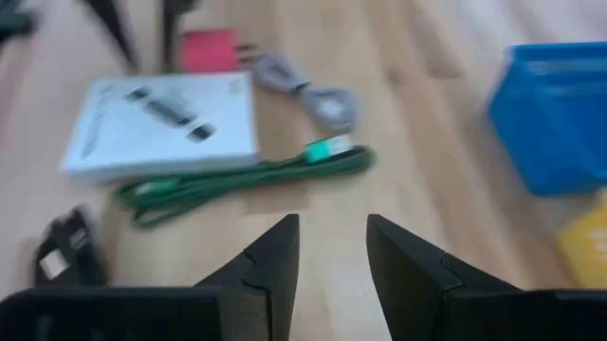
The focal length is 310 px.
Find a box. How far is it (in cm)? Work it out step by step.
Position in the image: (162, 128)
Edges: (72, 133), (252, 116)
Size in pixels = sqrt((252 - 72)^2 + (133 - 116)^2) = 181 px
Physical size ≈ 11.9 cm
Distance = focal length * physical size / size in pixels = 310 * 11.9 / 181 = 20.4 cm
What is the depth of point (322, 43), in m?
0.293
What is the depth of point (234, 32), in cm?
28.8
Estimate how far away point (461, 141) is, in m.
0.252
